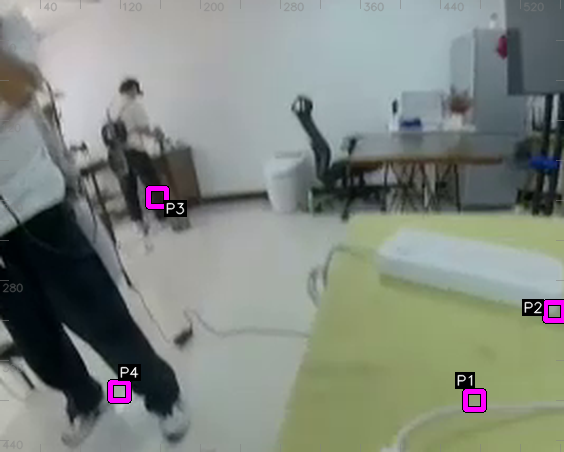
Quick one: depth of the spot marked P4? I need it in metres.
~1.30m.
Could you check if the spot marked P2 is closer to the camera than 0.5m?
Yes.
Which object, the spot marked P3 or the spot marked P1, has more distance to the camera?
The spot marked P3.
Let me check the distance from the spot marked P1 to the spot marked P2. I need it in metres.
~0.15m.
